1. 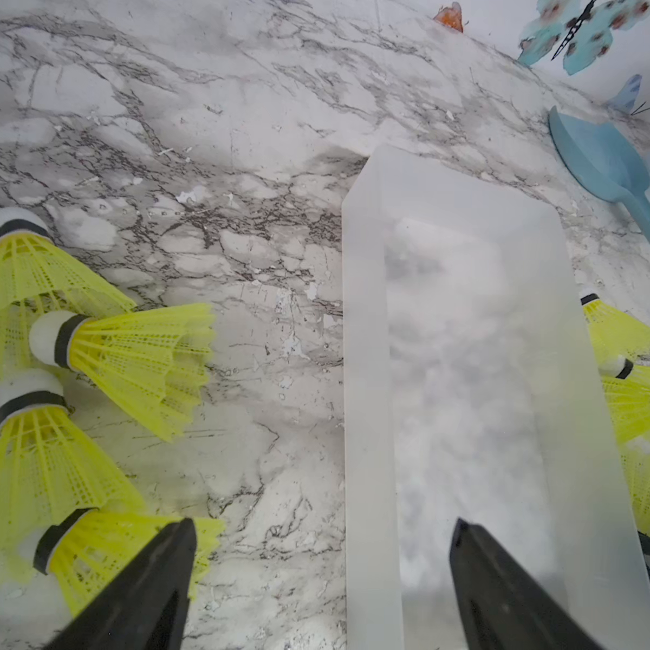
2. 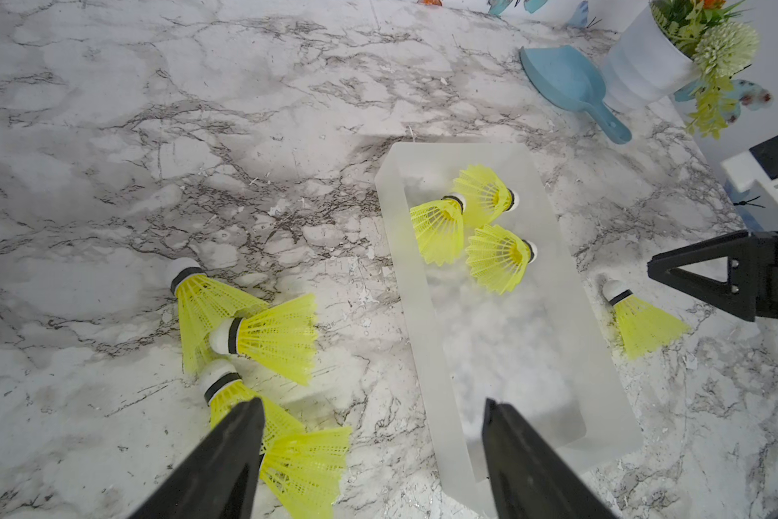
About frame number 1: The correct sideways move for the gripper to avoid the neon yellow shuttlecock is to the right.
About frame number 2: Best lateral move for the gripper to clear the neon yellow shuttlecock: right.
